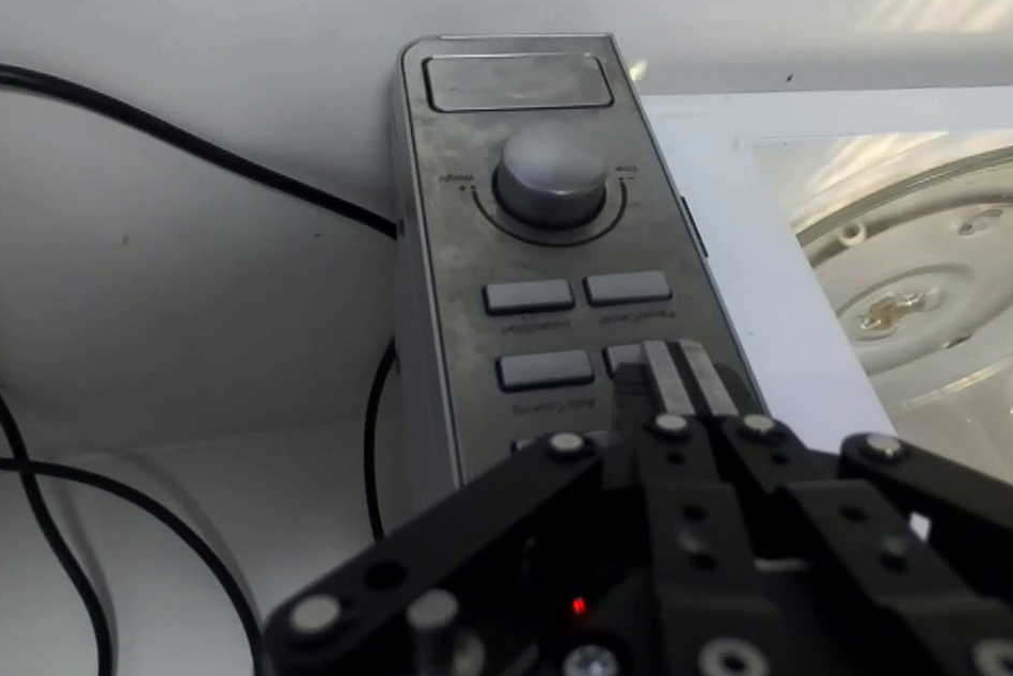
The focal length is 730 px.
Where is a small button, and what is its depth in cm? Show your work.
Position in the image: (627, 287)
Endpoints: (586, 291), (669, 284)
Size in the image = √((669 − 586)² + (291 − 284)²) = 83 px
Actual size ≈ 2.3 cm
Depth = focal length × actual size / size in the image = 730 × 2.3 / 83 = 20.2 cm
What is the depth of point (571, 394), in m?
0.17
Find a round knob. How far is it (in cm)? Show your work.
Position in the image: (551, 172)
Endpoints: (499, 168), (604, 183)
Size in the image = √((604 − 499)² + (183 − 168)²) = 106 px
Actual size ≈ 3.0 cm
Depth = focal length × actual size / size in the image = 730 × 3.0 / 106 = 20.7 cm
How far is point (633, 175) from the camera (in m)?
0.22
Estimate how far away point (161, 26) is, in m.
0.24
